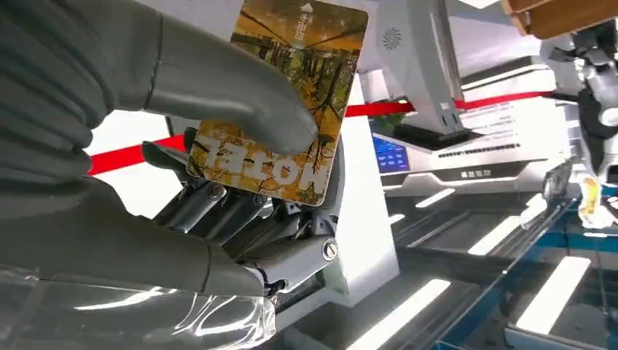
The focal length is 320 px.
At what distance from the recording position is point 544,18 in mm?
228

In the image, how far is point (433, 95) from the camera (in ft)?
4.494

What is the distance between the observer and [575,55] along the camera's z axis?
150.1 centimetres

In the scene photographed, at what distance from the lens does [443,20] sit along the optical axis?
179.7cm

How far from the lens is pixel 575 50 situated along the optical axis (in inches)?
59.01
